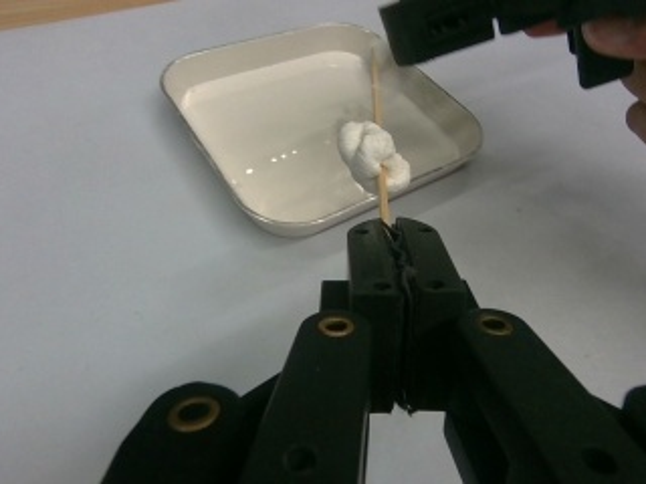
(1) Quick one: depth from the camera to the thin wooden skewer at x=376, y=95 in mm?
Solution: About 284 millimetres.
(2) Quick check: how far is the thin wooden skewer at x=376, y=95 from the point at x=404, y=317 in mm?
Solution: About 234 millimetres.
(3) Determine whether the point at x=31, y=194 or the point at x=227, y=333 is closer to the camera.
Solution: The point at x=227, y=333.
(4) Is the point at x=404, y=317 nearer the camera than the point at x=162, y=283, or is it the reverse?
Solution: The point at x=404, y=317.
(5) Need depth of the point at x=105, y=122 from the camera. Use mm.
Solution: About 260 millimetres.
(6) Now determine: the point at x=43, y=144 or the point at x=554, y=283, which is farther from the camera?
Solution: The point at x=43, y=144.
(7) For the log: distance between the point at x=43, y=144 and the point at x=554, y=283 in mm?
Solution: About 279 millimetres.
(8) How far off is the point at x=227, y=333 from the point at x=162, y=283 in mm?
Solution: About 39 millimetres.
